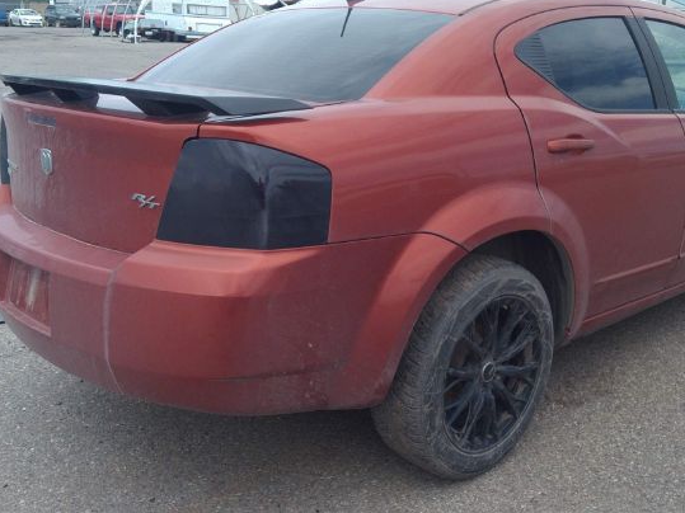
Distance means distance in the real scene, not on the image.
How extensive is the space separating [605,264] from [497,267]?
26.5 inches

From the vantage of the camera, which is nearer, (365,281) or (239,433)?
(365,281)

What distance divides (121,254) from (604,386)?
2.11m

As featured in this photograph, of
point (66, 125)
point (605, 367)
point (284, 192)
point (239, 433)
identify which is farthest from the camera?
point (605, 367)

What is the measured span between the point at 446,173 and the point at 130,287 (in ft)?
3.21

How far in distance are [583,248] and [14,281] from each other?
1966mm

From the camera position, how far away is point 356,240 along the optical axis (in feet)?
7.67

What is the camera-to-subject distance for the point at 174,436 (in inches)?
123

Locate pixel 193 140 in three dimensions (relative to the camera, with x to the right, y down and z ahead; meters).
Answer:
(-0.40, -0.31, 2.30)

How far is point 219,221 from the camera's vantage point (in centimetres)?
225

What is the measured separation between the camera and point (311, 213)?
2.25 meters

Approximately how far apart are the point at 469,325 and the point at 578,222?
64cm

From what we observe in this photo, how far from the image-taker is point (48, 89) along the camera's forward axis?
9.05 feet

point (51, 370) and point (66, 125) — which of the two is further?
point (51, 370)

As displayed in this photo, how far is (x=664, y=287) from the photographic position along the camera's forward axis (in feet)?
11.9

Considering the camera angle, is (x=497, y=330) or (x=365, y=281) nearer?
(x=365, y=281)

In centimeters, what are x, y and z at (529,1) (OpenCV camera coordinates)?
(71, -97, 319)

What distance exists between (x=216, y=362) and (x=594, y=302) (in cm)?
163

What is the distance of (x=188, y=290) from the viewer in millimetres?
2216

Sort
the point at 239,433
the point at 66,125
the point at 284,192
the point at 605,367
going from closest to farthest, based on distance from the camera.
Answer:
the point at 284,192, the point at 66,125, the point at 239,433, the point at 605,367

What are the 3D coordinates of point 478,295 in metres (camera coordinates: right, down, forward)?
(0.43, 0.12, 2.65)

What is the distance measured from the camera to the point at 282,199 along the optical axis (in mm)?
2215

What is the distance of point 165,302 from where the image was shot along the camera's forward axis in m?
2.24
